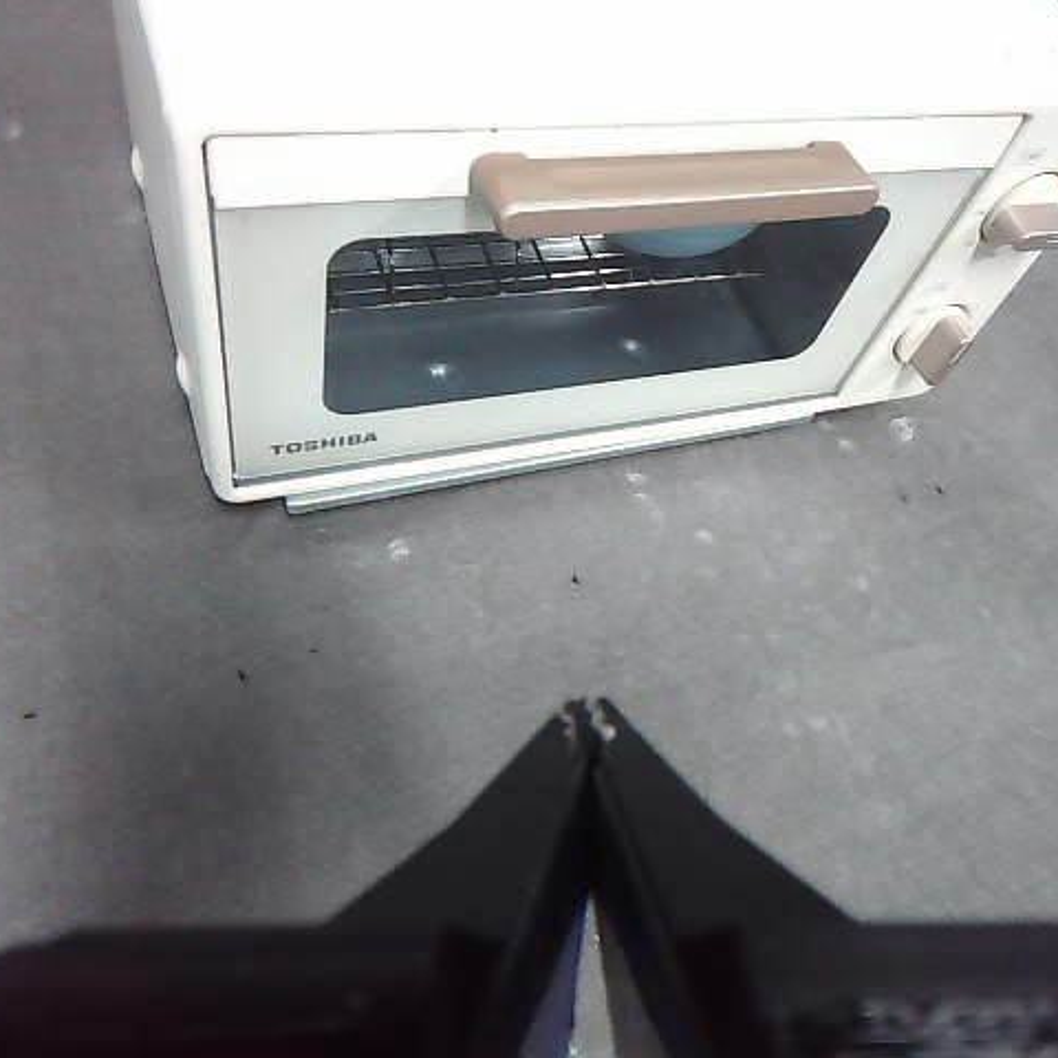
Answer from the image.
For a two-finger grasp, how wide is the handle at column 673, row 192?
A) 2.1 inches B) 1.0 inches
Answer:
B
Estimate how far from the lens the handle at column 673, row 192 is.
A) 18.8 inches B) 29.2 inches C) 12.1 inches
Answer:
C
